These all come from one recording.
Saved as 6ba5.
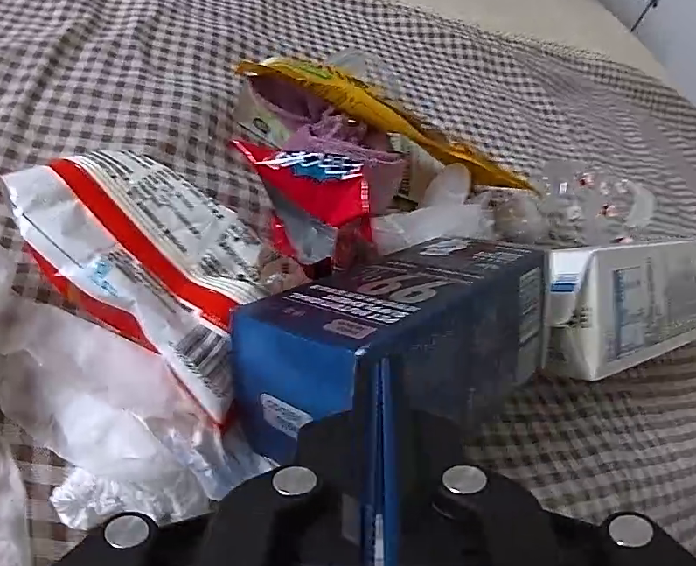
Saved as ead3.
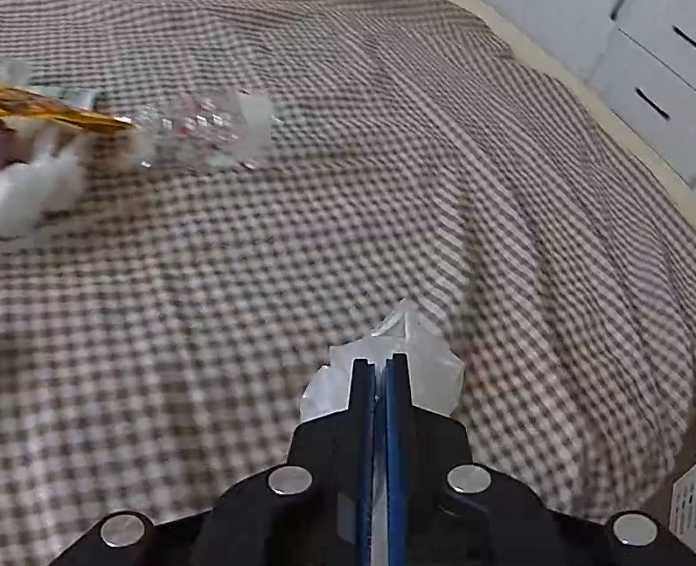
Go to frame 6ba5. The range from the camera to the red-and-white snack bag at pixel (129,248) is one hundred ninety-four millimetres.
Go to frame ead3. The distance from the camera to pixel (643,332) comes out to four hundred seventy-four millimetres.
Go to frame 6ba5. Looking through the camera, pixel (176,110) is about three hundred nine millimetres away.
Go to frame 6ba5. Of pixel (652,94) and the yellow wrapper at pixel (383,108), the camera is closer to the yellow wrapper at pixel (383,108).
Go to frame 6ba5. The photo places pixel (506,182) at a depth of three hundred forty-nine millimetres.
